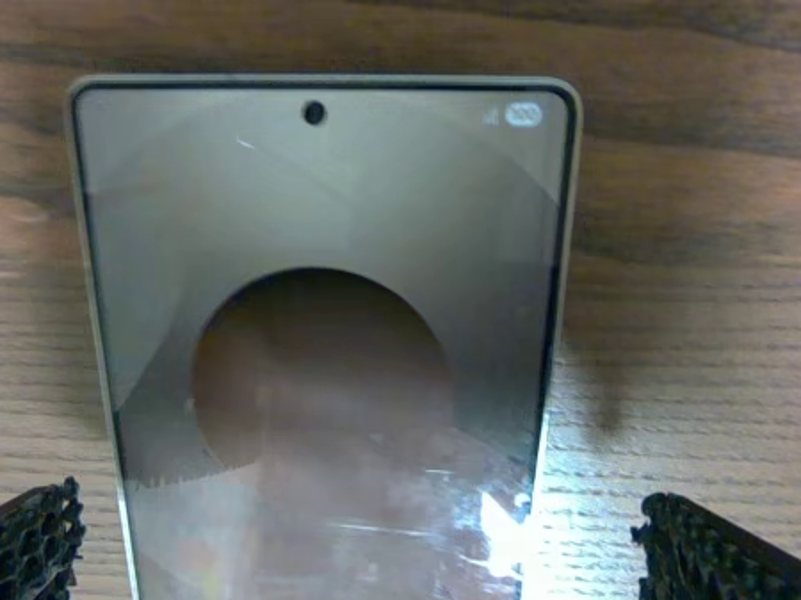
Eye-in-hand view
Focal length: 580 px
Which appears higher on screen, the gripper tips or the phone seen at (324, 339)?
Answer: The phone seen at (324, 339).
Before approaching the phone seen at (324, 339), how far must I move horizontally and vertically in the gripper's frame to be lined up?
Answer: 7mm left and 27mm up.
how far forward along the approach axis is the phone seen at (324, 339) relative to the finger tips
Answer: 14mm forward.
